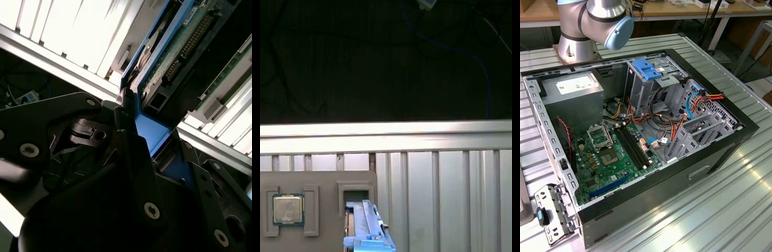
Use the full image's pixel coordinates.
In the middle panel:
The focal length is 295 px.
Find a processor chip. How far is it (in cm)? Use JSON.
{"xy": [287, 210], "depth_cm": 34.2}
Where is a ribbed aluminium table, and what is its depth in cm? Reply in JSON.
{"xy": [487, 218], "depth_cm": 37.6}
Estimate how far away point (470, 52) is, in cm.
121.9
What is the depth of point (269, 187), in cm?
34.5
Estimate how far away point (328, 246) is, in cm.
35.3
